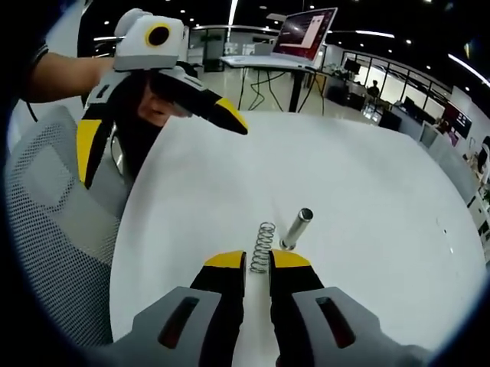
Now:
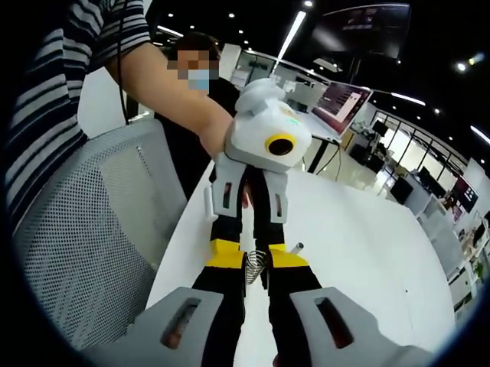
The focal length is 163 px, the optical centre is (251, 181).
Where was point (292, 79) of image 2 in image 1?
[250, 42]
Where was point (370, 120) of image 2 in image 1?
[340, 61]
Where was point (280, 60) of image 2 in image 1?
[231, 25]
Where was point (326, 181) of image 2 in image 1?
[312, 117]
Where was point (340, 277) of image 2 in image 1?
[376, 237]
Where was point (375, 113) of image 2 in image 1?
[343, 54]
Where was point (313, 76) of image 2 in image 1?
[270, 32]
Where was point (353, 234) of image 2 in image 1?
[369, 170]
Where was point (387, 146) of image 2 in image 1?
[363, 83]
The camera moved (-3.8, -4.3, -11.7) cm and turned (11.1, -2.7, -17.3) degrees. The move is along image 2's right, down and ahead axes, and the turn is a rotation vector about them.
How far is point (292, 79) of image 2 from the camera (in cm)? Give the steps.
In image 1: (250, 42)
Lens distortion: too large to triangulate
Depth by eye: about 459.7 cm
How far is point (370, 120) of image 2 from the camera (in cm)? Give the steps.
In image 1: (340, 61)
Lens distortion: too large to triangulate
Depth by eye: about 437.7 cm
